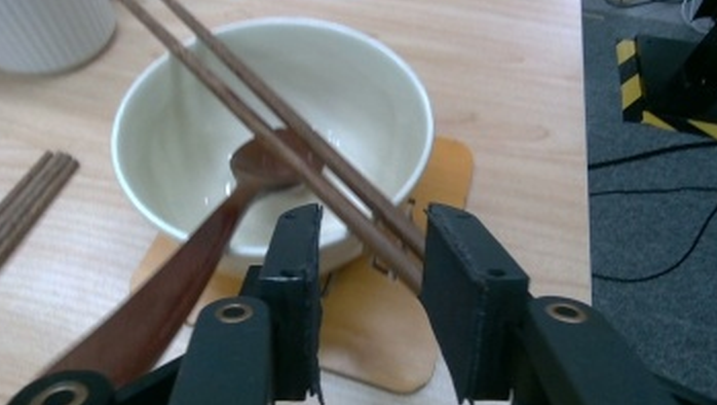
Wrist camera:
How far does the camera sit from the wooden coaster at 395,344? Roughly is fine.
188mm
What depth would a depth sensor at the camera report for the brown spoon at 200,264? Roughly is fine.
119mm
distance from camera to the white bowl at 344,79? Roughly is fine.
213mm
Is it the case that the surface at 48,212 is closer to the camera than the surface at 379,350?
no
